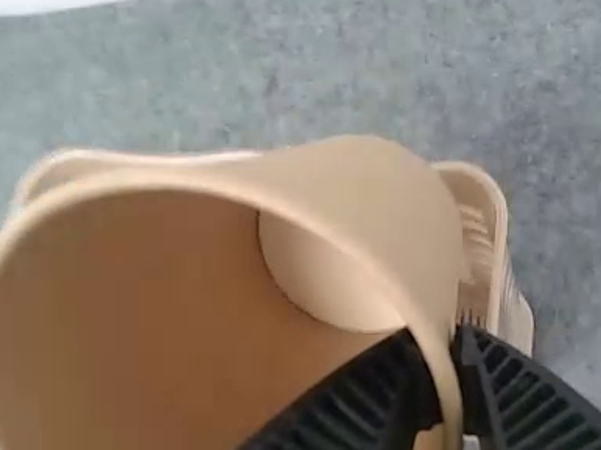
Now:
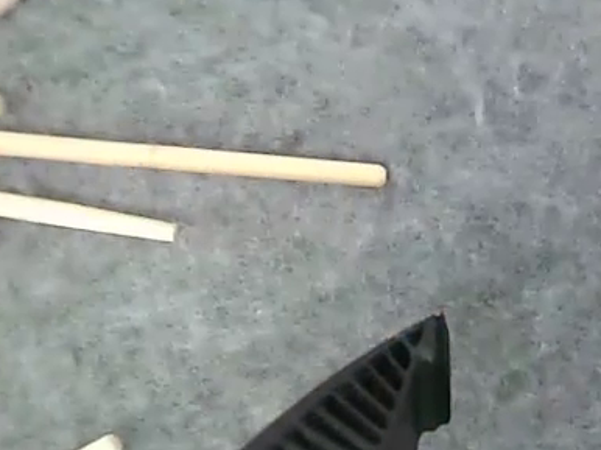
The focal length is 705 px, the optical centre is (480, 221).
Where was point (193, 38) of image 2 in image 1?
out of view
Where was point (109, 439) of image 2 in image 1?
out of view
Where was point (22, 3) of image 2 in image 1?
hidden
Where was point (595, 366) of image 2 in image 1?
out of view
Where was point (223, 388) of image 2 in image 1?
out of view
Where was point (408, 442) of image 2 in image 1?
on the gripper
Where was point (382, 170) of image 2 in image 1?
out of view
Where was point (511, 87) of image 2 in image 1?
out of view
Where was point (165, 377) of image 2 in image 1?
out of view
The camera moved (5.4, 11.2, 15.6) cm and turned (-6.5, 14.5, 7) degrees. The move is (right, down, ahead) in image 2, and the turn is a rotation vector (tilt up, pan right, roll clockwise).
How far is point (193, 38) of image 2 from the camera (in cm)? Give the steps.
Same point in image 1: out of view, so can't triangulate
Estimated depth ≈ 17.3 cm
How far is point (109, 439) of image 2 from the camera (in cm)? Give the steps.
Same point in image 1: out of view, so can't triangulate
Estimated depth ≈ 14.9 cm
